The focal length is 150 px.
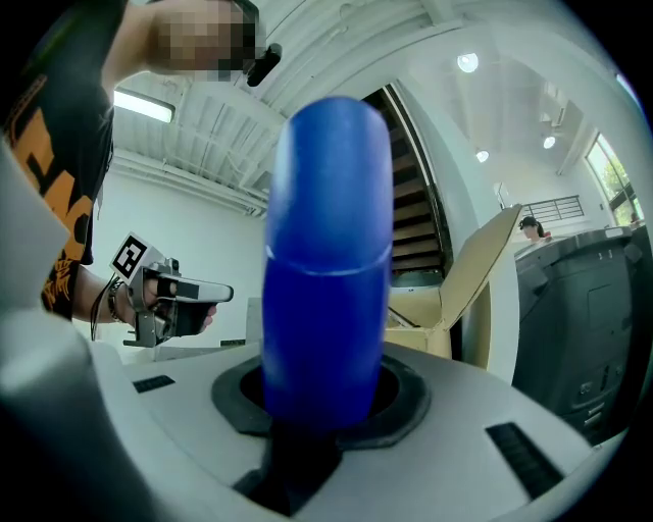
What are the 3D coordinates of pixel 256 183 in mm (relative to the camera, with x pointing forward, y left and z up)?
(2137, 1080, 1170)

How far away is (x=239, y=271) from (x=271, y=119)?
86.86 inches

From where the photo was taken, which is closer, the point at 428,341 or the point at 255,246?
the point at 428,341

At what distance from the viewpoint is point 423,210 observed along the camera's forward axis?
4.951ft

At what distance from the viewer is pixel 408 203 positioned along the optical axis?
162.9cm

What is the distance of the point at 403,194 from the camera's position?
1.479m

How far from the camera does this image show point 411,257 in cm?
209.4

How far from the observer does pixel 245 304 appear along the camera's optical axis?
235.7 cm

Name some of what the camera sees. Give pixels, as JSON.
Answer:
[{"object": "smooth blue plastic bottle", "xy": [327, 256]}]

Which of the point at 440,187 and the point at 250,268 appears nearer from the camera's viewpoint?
the point at 440,187

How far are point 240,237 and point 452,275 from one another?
111.11 inches

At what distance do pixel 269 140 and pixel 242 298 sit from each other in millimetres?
2299

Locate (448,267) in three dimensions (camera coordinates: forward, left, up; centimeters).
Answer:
(176.1, -165.2, -12.8)

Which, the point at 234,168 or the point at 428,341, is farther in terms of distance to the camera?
the point at 234,168

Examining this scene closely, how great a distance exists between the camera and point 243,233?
2509 mm

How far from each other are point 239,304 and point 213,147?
2.341 meters

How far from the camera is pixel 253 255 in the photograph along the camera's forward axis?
8.529ft

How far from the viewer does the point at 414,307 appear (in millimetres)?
718
